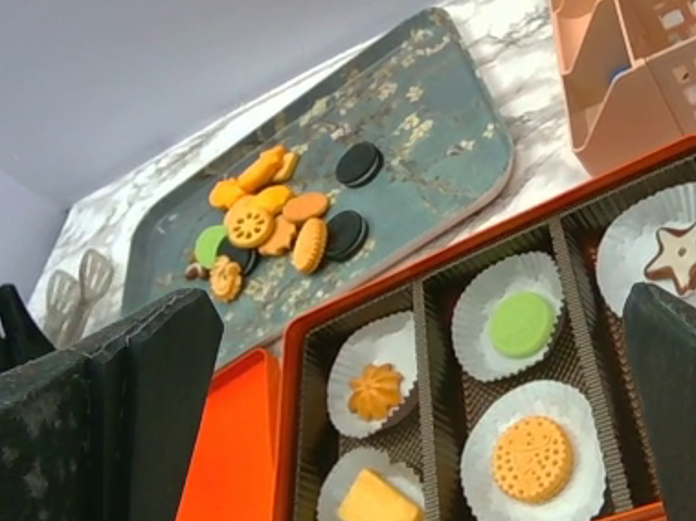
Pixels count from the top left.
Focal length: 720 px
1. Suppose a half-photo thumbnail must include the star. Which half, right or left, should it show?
Right
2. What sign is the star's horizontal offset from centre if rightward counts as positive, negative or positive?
Positive
